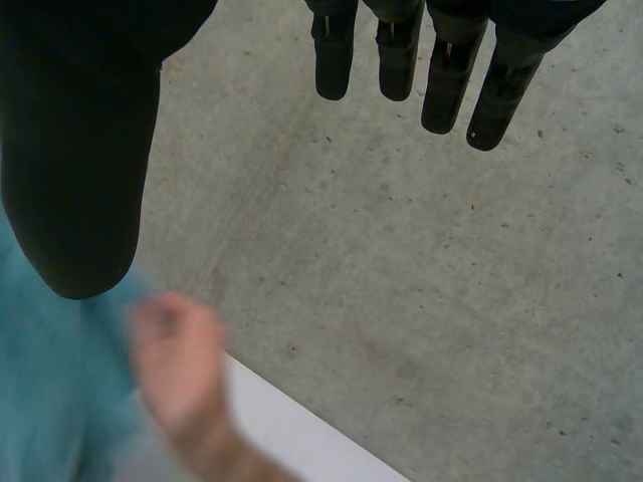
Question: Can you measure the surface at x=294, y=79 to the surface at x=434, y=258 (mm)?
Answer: 390

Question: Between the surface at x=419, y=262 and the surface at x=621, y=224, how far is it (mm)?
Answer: 306

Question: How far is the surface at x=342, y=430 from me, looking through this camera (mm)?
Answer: 686

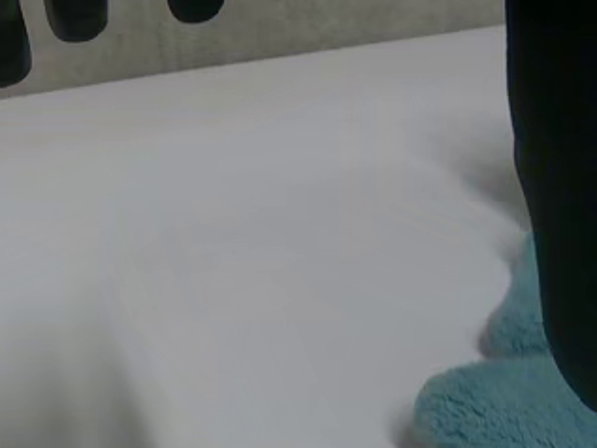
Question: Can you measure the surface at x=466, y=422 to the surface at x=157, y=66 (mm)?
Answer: 533

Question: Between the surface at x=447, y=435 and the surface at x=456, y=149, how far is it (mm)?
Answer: 322

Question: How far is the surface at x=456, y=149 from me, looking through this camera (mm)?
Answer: 556

